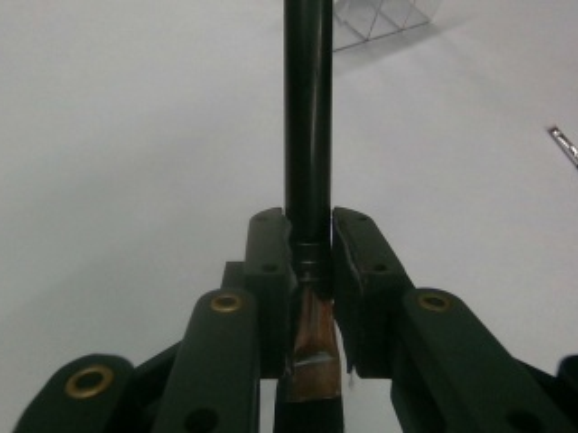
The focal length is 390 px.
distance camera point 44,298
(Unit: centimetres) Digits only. 16.1
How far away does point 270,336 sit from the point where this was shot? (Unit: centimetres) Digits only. 7.6
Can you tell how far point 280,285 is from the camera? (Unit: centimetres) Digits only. 7.3
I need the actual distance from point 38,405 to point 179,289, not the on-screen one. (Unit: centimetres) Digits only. 12.6
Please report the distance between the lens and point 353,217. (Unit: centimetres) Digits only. 9.3
